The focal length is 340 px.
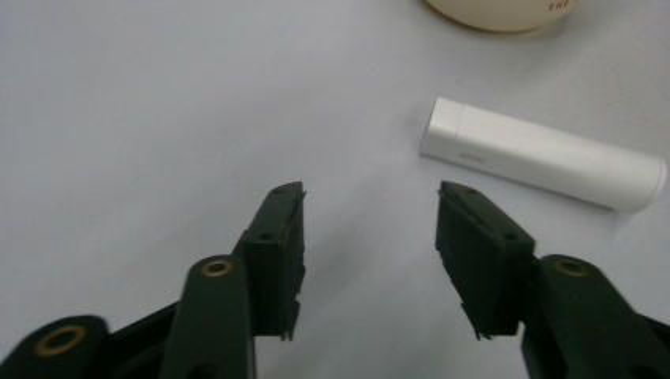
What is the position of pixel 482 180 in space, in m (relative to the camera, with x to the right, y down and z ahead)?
(0.065, -0.004, 0.152)

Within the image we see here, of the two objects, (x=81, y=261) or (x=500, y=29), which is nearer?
(x=81, y=261)

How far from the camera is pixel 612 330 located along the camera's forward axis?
52mm

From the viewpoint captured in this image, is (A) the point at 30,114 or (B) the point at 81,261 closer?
(B) the point at 81,261

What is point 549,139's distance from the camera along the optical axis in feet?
0.446

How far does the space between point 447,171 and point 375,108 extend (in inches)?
1.83

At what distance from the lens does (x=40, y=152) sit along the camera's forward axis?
0.154m

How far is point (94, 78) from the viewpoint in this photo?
17.3 centimetres

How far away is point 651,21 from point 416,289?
21.6cm

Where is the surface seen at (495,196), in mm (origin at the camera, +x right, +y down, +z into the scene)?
(69, 3, 149)

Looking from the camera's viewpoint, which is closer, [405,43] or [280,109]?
[280,109]

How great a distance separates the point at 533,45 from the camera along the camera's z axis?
19.0 cm

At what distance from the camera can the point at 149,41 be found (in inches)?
7.29

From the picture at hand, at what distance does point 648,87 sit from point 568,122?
2.12 inches

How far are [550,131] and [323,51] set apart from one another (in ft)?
0.381

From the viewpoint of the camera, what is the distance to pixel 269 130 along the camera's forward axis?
0.161 m

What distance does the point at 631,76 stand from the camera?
0.180 meters

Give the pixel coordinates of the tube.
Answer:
[541, 152]
